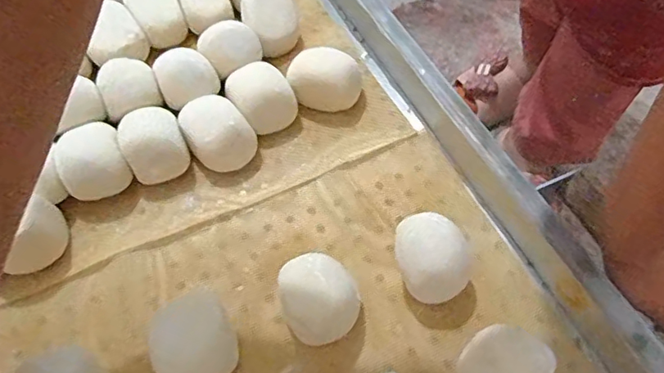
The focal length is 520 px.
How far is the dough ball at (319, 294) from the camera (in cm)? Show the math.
Opposite edges: (318, 252), (318, 347)
True size ≈ 6.9 cm
Size in pixels = 347 − 252 = 95 px
Distance from the camera = focal length × true size ÷ size in pixels = 520 × 6.9 ÷ 95 = 37.8 cm
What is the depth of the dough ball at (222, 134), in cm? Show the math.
Opposite edges: (193, 100), (242, 169)
True size ≈ 7.7 cm
Size in pixels = √((242 − 193)² + (169 − 100)²) = 85 px
Distance from the camera = focal length × true size ÷ size in pixels = 520 × 7.7 ÷ 85 = 47.1 cm
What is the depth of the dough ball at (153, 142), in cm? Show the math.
Opposite edges: (138, 109), (168, 182)
True size ≈ 6.9 cm
Size in pixels = √((168 − 138)² + (182 − 109)²) = 79 px
Distance from the camera = focal length × true size ÷ size in pixels = 520 × 6.9 ÷ 79 = 45.4 cm
